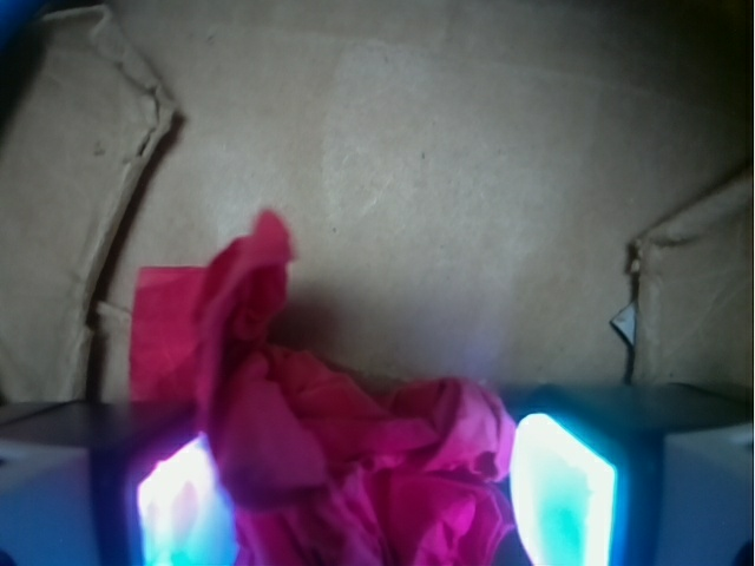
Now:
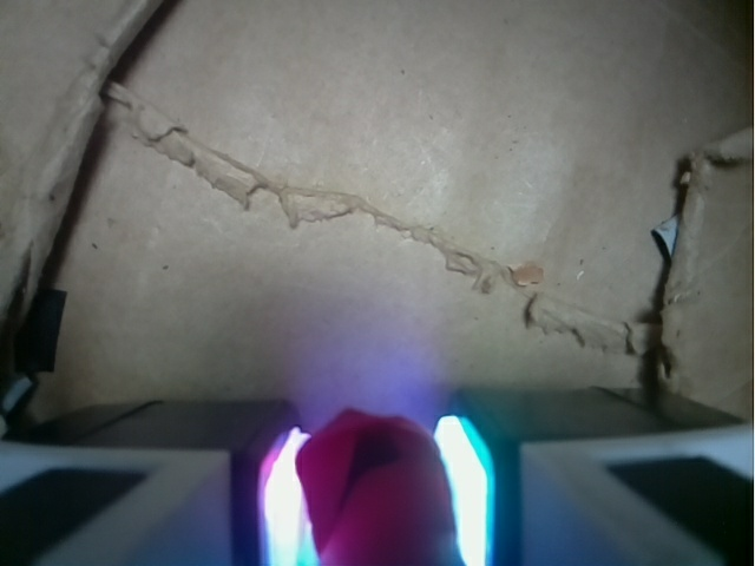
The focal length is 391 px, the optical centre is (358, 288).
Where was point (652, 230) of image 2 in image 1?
[610, 321]
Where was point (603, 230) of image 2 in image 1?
[556, 334]
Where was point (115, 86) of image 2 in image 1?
[104, 303]
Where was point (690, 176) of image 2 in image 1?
[639, 264]
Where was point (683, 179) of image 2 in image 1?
[633, 267]
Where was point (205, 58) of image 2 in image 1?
[169, 263]
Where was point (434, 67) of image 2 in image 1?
[362, 223]
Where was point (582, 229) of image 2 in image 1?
[533, 338]
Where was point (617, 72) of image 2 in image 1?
[545, 175]
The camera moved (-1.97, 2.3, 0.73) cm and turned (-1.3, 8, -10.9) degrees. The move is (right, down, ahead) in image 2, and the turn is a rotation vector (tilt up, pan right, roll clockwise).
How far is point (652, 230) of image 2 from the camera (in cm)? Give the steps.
Same point in image 1: (610, 321)
Lens distortion: too large to triangulate
Depth ≈ 6.8 cm
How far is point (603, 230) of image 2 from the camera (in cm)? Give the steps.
Same point in image 1: (556, 334)
Lens distortion: too large to triangulate
Depth ≈ 6.8 cm
